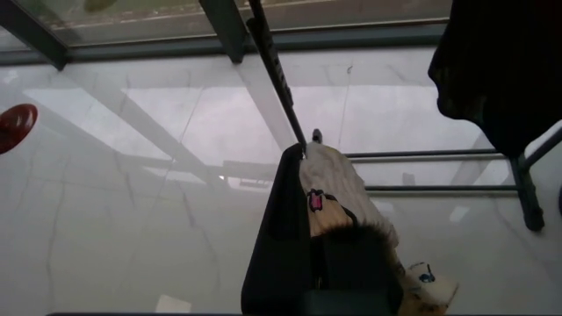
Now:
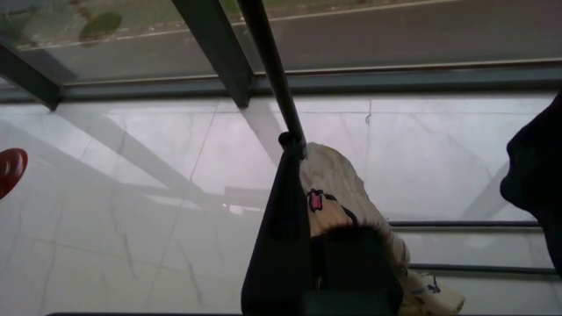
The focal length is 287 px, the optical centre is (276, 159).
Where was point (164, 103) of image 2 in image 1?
[165, 62]
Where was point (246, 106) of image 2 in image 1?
[240, 62]
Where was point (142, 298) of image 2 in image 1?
[142, 225]
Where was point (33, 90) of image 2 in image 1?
[45, 51]
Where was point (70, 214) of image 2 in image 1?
[77, 159]
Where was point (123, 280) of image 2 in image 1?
[125, 211]
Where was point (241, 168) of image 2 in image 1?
[234, 116]
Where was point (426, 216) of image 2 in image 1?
[396, 150]
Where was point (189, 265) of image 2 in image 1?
[184, 196]
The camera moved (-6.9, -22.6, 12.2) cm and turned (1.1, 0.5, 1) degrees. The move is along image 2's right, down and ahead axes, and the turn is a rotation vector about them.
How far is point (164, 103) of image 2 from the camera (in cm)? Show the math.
In image 1: (165, 62)
Lens distortion: small
Corrected for the turn = (165, 62) rotated by (-1.1, -0.5, -1) degrees = (161, 70)
Disparity in y = 70 − 103 = -33 px
Pixels from centre = 70 − 159 = -89 px
Depth = (focal length × move down − pixels from centre × move ahead) ÷ disparity = (287 × (-22.6) − (-89) × 12.2) ÷ (-33) = (-6486.2 − (-1085.8)) ÷ (-33) = -5400.4 ÷ (-33) = 163.6 cm
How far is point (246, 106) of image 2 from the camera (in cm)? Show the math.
In image 1: (240, 62)
Lens distortion: small
Corrected for the turn = (240, 62) rotated by (-1.1, -0.5, -1) degrees = (236, 69)
Disparity in y = 69 − 106 = -37 px
Pixels from centre = 69 − 159 = -90 px
Depth = (focal length × move down − pixels from centre × move ahead) ÷ disparity = (287 × (-22.6) − (-90) × 12.2) ÷ (-37) = (-6486.2 − (-1098)) ÷ (-37) = -5388.2 ÷ (-37) = 145.6 cm
